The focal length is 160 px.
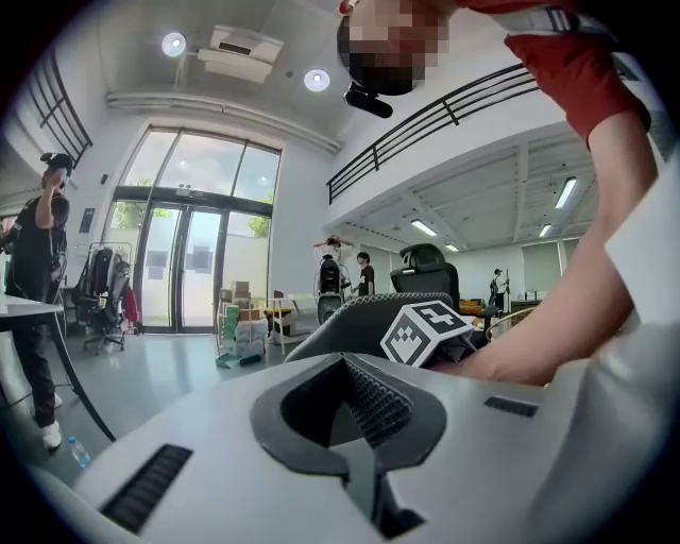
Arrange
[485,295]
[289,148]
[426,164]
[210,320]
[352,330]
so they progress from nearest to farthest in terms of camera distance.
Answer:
[352,330] → [426,164] → [210,320] → [289,148] → [485,295]

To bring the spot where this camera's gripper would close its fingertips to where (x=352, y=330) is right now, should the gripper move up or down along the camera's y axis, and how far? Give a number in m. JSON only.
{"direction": "down", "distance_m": 0.035}

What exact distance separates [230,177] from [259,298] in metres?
2.627

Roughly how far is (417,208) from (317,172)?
8.386 feet

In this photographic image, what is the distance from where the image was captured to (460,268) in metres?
5.138

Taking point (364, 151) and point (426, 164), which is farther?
point (364, 151)

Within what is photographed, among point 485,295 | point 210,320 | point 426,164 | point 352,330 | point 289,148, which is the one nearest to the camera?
point 352,330

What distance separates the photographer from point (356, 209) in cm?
290.9

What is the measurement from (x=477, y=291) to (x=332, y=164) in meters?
6.200

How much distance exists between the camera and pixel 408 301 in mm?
264

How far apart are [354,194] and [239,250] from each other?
2475mm

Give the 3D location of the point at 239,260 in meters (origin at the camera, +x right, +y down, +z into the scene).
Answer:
(-1.984, -0.239, 2.828)

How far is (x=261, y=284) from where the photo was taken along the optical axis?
304.3 cm

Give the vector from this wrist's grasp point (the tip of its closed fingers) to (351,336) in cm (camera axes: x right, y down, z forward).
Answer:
(0.7, 4.4, 12.8)

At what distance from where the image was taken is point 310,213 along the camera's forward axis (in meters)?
3.504

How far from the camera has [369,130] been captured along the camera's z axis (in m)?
2.783

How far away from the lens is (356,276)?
167.02 inches

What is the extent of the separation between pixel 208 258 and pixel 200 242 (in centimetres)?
34.9

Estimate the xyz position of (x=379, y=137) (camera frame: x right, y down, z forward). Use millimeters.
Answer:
(741, -2612, 2509)

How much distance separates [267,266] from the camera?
3.133 metres

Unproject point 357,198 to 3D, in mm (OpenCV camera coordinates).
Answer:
(299, -1384, 2794)

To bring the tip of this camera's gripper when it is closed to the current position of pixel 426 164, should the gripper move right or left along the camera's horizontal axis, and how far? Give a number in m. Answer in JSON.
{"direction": "right", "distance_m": 1.124}

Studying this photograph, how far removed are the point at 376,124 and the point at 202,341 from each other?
5173 mm

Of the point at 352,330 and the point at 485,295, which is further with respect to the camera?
the point at 485,295

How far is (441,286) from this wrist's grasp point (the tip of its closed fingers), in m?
0.903

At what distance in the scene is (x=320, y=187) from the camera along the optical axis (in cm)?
366.7

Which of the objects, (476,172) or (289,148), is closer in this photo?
(476,172)
